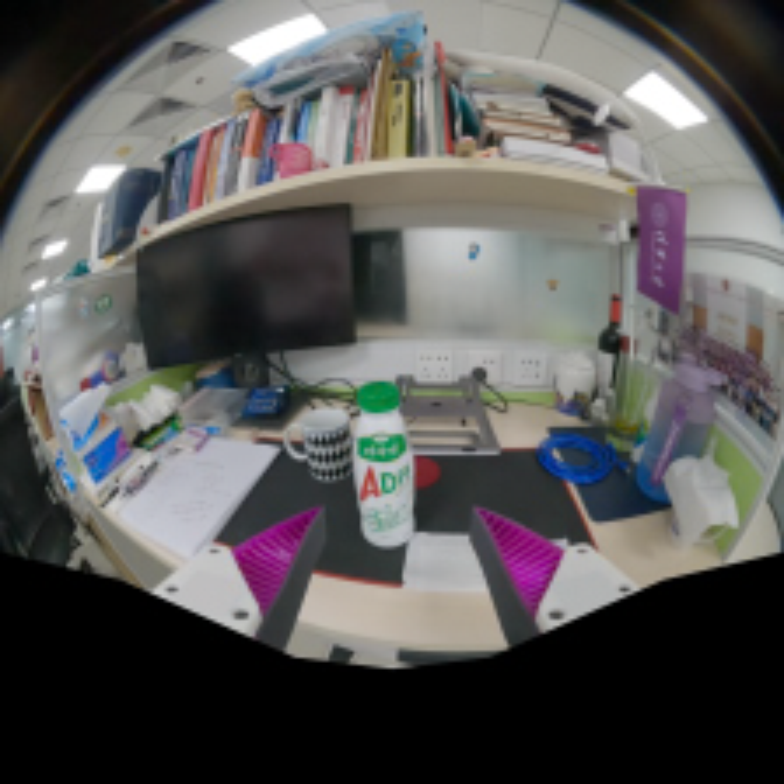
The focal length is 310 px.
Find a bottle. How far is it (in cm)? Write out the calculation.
Pixel: (379, 463)
Opposite edges: (355, 465), (411, 465)
Size in pixels = 411 − 355 = 56 px
Real size ≈ 5.7 cm
Depth = focal length × real size ÷ size in pixels = 310 × 5.7 ÷ 56 = 31.6 cm
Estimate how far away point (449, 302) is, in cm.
70.0
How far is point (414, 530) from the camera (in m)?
0.375
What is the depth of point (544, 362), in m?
0.675
